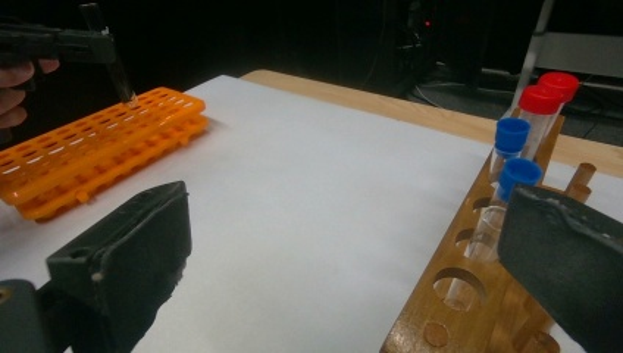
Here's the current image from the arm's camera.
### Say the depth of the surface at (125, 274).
0.062m

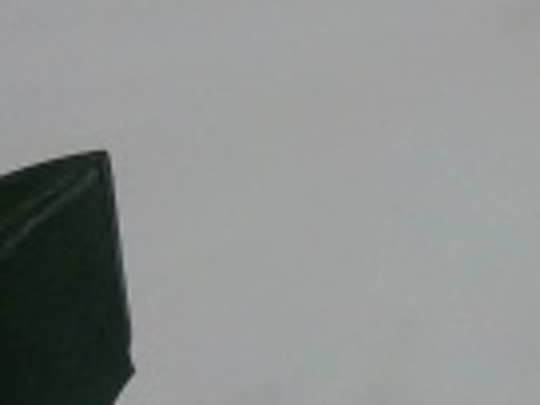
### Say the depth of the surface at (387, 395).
0.214m

